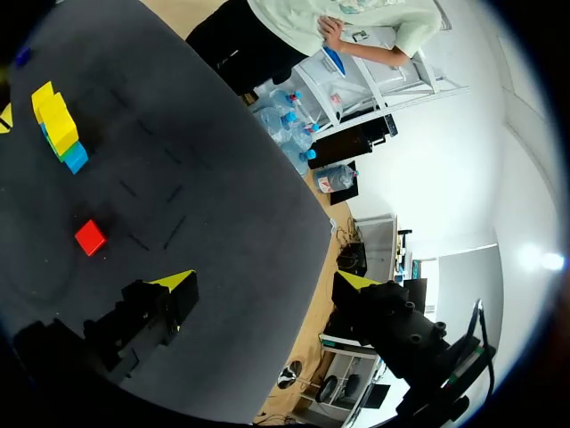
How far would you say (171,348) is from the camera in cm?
19.1

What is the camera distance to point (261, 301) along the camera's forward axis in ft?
1.080

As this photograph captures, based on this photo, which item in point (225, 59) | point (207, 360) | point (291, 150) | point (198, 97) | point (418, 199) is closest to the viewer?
point (207, 360)

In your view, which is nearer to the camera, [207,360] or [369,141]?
[207,360]

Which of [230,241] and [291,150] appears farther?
[291,150]

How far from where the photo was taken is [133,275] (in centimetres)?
18.4

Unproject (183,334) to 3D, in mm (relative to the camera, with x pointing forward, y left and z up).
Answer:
(211, 134, -191)

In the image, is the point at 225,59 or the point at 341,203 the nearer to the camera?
the point at 225,59

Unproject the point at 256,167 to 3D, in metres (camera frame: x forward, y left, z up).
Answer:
(0.376, 0.031, 0.082)

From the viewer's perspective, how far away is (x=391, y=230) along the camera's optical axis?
2.256m

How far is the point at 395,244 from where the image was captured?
177.8 cm

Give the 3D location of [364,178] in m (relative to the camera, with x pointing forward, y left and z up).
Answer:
(2.007, -1.084, 0.338)

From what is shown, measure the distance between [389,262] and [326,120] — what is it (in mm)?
2150

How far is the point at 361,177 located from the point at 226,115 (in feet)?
6.682

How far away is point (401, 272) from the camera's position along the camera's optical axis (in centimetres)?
169.0

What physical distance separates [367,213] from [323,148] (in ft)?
4.012

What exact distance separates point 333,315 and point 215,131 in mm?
1981

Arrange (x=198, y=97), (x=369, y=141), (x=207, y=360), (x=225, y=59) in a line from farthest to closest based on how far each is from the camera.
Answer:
(x=369, y=141) > (x=225, y=59) > (x=198, y=97) > (x=207, y=360)

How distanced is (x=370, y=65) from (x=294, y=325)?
1446 mm

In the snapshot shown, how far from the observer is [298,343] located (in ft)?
4.281

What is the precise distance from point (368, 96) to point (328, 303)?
81.57 inches

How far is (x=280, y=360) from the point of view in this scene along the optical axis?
33.3cm

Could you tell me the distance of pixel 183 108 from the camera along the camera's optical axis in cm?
26.9
